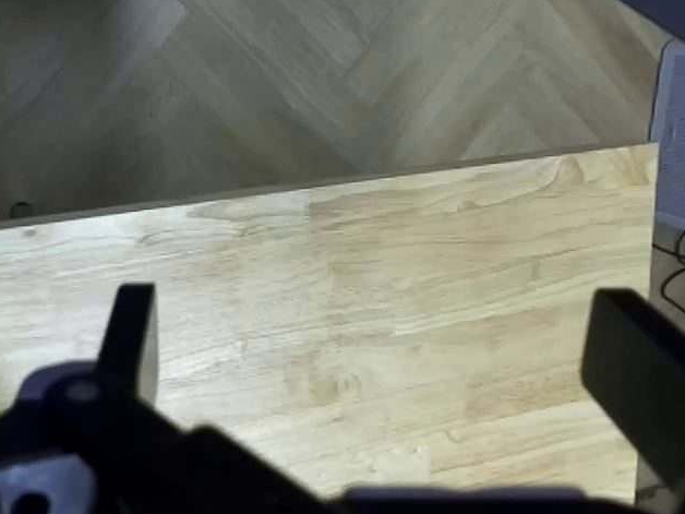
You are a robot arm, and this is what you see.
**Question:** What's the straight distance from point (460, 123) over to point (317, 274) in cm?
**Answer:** 91.5

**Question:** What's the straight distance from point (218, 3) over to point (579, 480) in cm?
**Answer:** 86.8

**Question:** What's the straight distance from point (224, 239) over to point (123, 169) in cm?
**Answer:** 70.1

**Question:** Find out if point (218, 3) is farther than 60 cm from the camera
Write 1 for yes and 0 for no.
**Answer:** 1

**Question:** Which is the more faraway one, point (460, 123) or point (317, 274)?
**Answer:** point (460, 123)

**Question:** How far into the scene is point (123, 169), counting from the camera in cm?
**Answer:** 125.8

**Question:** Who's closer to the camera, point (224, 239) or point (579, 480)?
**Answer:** point (224, 239)

